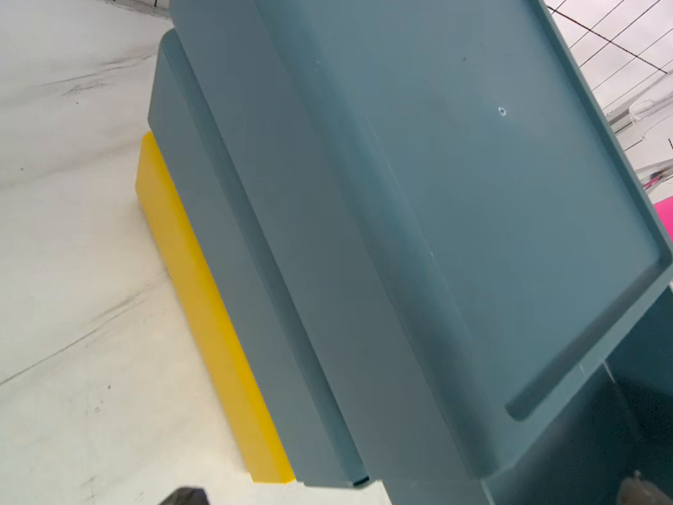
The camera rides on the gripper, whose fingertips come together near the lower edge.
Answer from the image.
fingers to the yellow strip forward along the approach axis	13.9 centimetres
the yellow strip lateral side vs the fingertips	Left
